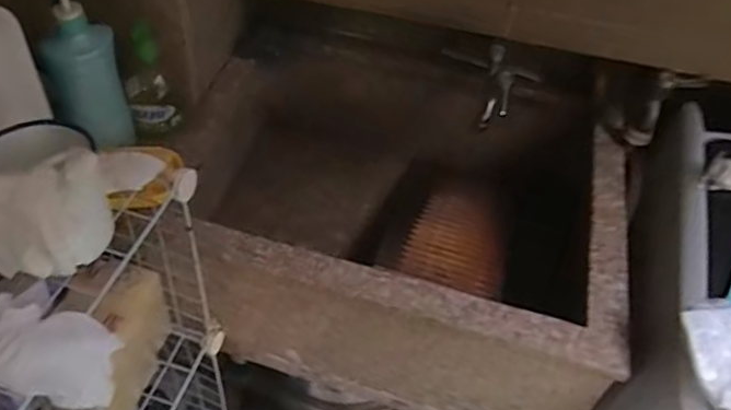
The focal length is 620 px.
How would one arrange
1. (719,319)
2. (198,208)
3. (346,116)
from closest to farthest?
(719,319) → (198,208) → (346,116)

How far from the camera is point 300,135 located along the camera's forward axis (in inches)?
46.03

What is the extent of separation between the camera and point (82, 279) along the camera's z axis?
0.725 meters

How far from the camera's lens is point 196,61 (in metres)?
0.870

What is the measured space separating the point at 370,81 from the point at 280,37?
0.175 meters

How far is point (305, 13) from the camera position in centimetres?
103.7

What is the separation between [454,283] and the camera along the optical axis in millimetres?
891

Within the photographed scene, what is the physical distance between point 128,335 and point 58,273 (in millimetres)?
264

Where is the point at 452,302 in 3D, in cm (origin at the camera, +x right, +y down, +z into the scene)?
(9.4, 10.9, 70.9)

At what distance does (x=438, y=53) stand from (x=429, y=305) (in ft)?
1.537

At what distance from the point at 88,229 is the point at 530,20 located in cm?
65.0

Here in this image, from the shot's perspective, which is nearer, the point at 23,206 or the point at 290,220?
the point at 23,206

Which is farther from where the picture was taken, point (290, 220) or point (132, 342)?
point (290, 220)

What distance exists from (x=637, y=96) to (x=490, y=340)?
460 millimetres

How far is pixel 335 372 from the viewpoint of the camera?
83.4 centimetres

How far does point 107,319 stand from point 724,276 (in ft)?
2.223

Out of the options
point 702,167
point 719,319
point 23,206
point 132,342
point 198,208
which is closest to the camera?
point 23,206

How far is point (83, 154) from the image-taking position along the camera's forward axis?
0.478m

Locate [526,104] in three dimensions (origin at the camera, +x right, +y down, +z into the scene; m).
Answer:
(0.259, -0.164, 1.059)

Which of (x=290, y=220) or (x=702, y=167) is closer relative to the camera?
(x=702, y=167)

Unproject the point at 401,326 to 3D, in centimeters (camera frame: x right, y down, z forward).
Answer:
(3.9, 14.1, 73.1)

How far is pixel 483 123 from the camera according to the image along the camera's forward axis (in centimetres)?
89.4

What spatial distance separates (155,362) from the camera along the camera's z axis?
791 millimetres
